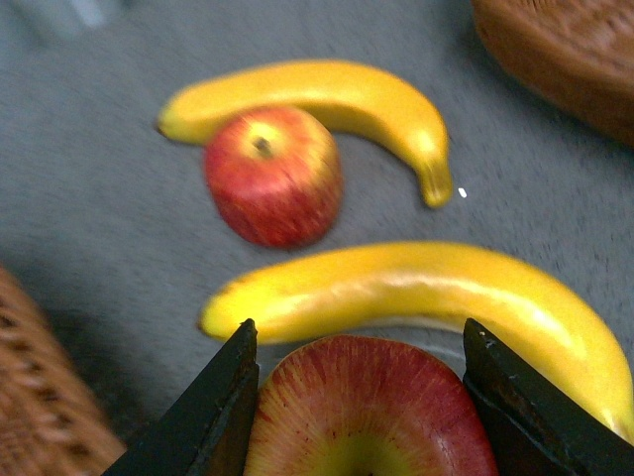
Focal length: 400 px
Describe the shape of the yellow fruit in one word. Curved
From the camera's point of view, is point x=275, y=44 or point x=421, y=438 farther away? point x=275, y=44
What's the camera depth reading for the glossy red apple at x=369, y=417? 0.079m
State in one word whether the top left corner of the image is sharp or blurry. Blurry
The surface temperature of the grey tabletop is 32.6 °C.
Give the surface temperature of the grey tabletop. 32.6 °C
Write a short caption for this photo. A gripper closes around a piece of red fruit near other fruit on a grey surface.
